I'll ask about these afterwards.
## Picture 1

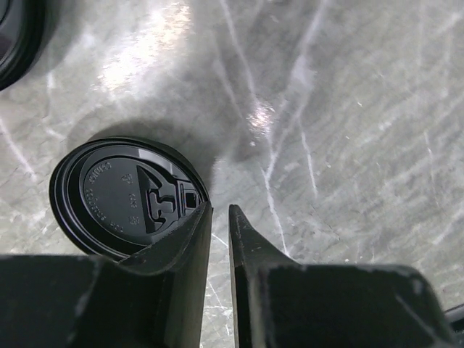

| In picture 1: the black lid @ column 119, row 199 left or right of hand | left |
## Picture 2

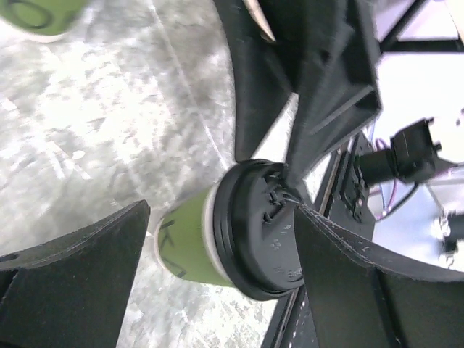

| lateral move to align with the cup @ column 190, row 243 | 0.02m to the left |
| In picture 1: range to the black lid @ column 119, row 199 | 0.17m |
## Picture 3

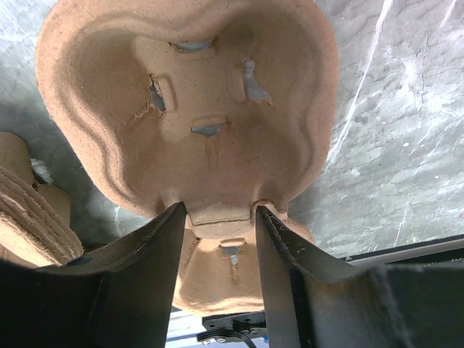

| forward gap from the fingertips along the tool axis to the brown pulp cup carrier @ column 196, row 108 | 0.04m |
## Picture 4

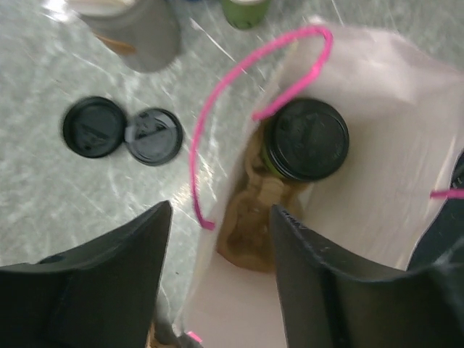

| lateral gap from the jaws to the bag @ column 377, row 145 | 0.14m to the right |
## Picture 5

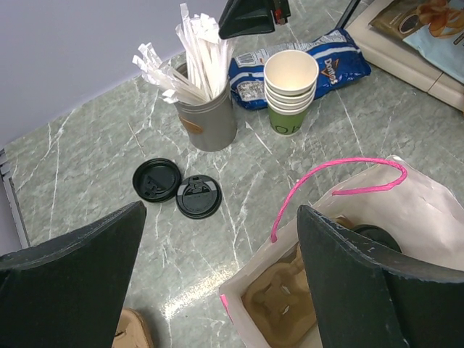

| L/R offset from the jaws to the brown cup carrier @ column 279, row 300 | 0.08m to the right |
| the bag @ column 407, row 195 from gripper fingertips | 0.24m |
